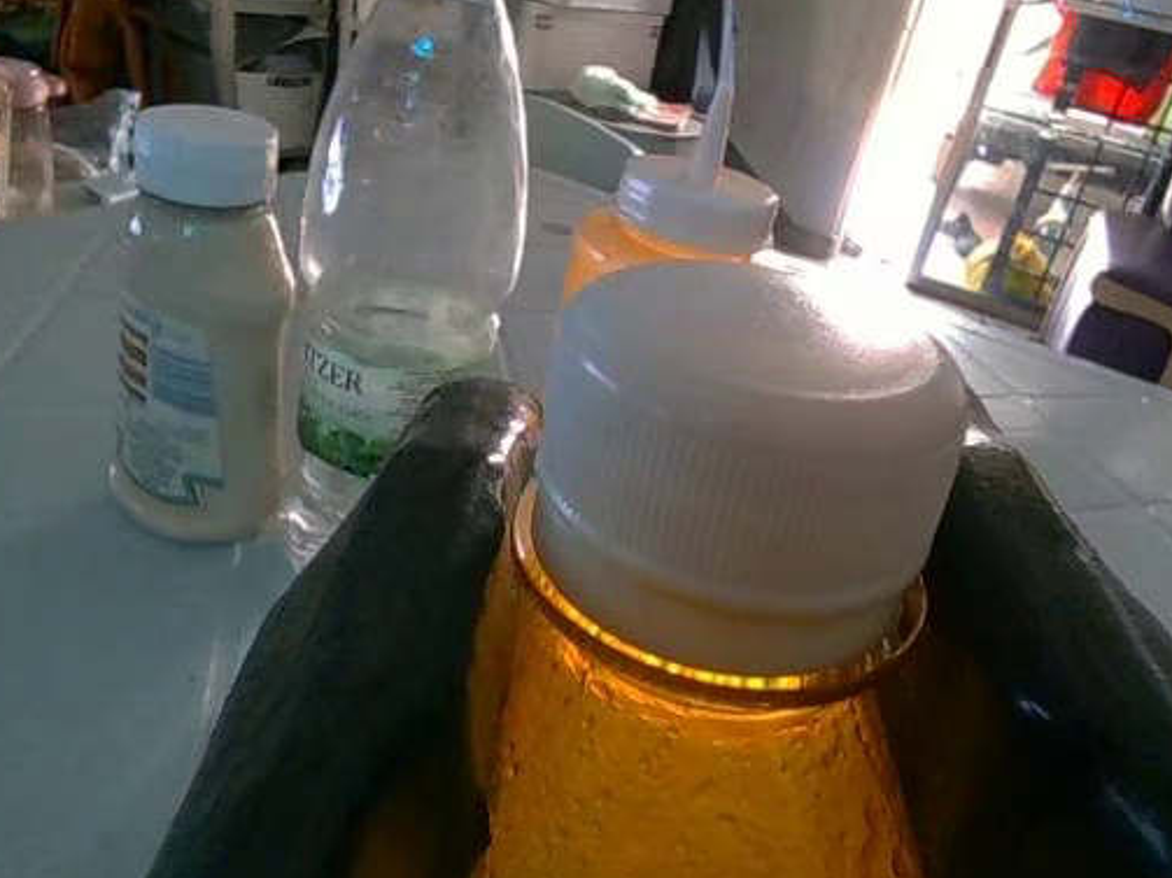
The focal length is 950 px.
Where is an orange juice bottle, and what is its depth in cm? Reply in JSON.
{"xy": [732, 504], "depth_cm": 5.8}
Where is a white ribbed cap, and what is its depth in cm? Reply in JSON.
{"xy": [723, 220], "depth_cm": 27.8}
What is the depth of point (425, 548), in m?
0.065
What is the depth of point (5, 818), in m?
0.210
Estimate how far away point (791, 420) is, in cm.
5.8
